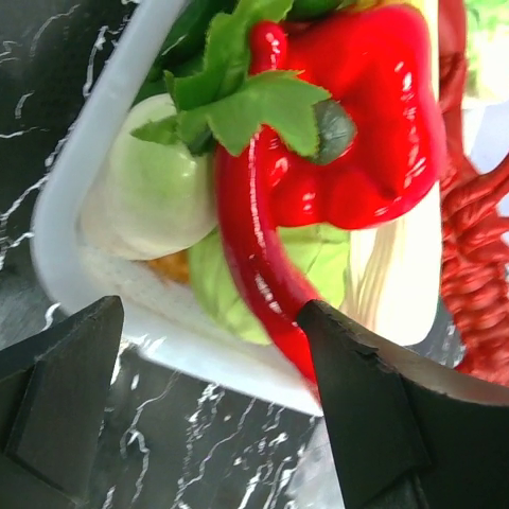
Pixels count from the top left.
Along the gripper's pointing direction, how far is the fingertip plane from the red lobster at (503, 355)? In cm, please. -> Still 3.6 centimeters.
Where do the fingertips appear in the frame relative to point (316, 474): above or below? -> The fingertips appear above point (316, 474) in the frame.
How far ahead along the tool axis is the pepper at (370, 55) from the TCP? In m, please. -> Something like 0.036 meters.
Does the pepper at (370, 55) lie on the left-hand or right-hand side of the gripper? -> My answer: right.
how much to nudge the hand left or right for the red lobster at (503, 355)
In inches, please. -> 7.0 inches to the right.
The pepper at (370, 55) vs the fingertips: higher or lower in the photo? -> In the photo, the pepper at (370, 55) appears higher than the fingertips.
